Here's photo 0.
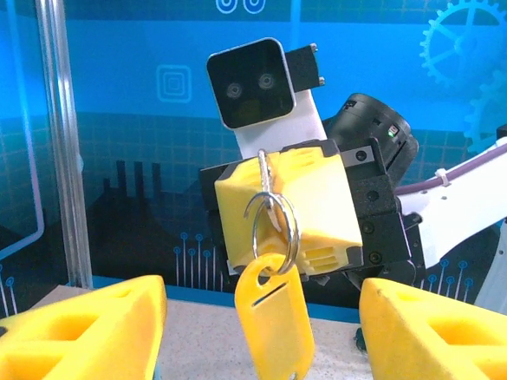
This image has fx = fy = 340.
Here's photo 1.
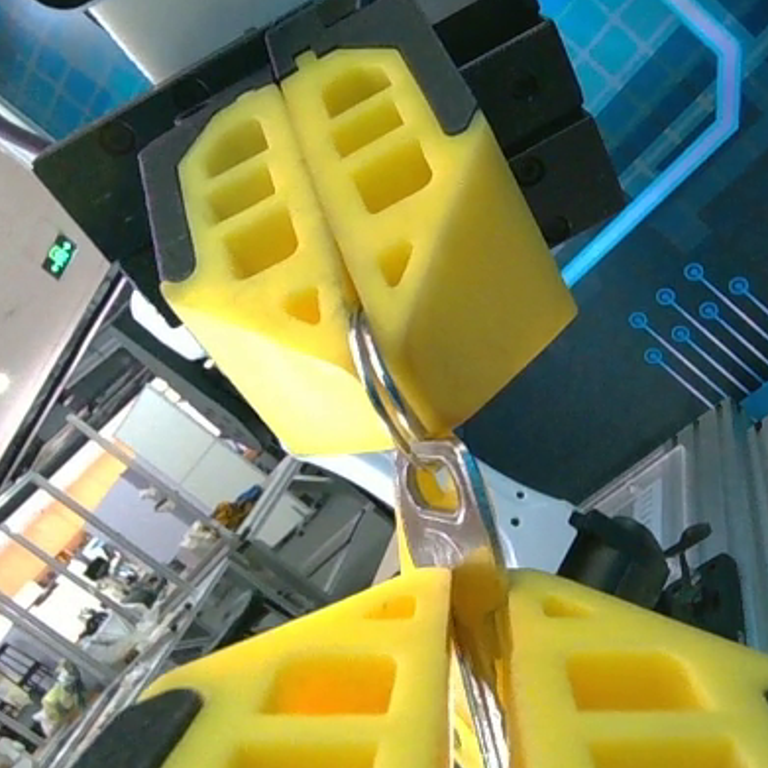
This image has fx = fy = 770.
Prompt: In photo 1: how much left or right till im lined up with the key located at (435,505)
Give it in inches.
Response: left: 0.2

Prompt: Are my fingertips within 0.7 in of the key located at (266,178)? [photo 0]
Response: No

